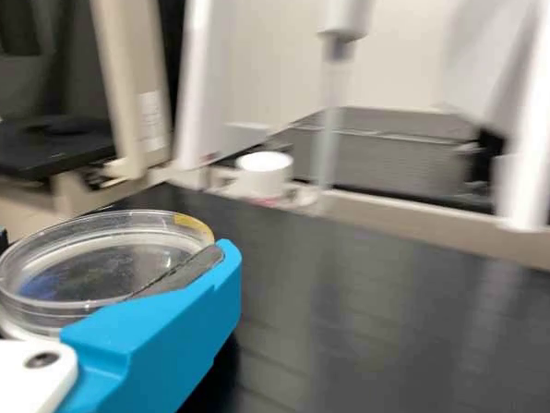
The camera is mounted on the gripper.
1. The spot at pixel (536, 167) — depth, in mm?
Somewhere near 250 mm.
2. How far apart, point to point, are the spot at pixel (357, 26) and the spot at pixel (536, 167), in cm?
It comes to 15.0 cm.
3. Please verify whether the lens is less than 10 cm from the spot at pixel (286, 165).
no
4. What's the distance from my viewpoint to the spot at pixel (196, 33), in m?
That's 0.375 m.
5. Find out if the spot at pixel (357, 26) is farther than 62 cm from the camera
no
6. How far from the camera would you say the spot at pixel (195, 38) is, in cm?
Close to 37.5 cm.
